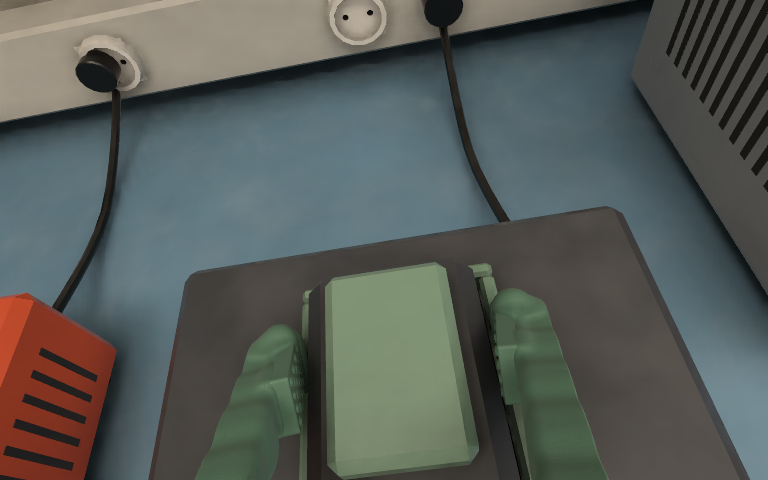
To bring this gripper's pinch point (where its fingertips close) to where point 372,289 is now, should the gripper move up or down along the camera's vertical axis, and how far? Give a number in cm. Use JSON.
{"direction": "up", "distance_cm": 2.1}

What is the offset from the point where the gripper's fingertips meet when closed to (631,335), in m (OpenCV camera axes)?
(0.093, 0.002, 0.017)

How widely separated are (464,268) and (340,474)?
77 mm

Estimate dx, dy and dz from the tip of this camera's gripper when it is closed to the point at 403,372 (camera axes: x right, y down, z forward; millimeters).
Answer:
(0, 1, -37)

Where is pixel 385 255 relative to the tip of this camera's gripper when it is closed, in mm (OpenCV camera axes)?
(-4, -29, 57)

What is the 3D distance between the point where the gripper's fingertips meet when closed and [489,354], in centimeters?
3.5

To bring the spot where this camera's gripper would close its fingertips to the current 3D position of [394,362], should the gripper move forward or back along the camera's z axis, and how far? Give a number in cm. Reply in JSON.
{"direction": "back", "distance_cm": 3.5}

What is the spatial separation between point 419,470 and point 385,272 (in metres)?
0.058

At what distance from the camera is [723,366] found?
254mm

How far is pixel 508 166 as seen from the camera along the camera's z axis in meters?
0.356

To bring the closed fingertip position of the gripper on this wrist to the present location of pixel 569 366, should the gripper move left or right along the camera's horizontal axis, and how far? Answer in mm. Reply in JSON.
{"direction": "right", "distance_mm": 67}

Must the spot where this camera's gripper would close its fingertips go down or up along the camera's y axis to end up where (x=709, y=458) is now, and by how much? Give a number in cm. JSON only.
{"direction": "down", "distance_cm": 3.8}

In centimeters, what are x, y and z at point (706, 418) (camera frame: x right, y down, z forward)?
(11.3, 6.3, 16.6)

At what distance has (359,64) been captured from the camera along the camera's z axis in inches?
18.03

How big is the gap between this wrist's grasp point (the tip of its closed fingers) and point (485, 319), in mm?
42

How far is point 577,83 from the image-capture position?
0.395 m

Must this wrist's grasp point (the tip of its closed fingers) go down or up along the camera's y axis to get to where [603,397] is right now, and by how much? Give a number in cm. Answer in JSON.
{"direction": "down", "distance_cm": 2.2}

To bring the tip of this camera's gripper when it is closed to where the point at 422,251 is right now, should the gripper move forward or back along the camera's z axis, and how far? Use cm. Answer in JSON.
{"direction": "forward", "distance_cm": 5.5}

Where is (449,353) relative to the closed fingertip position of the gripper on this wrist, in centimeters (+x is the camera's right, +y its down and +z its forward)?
(1.3, -0.4, -3.6)

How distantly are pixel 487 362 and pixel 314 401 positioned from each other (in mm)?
55
